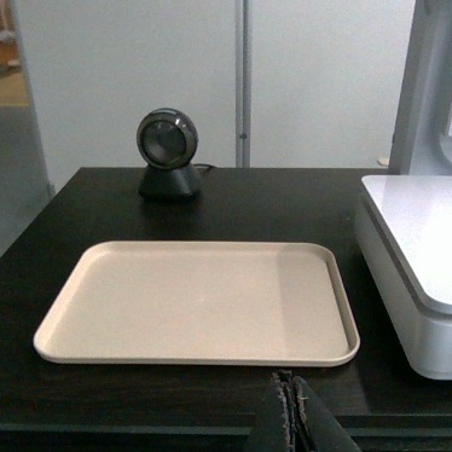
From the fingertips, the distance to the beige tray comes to 438 mm.
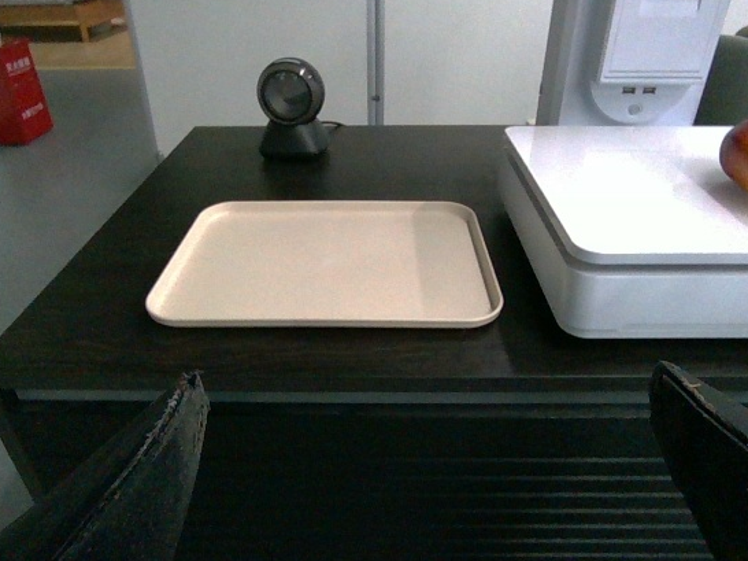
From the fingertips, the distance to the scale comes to 330 mm.
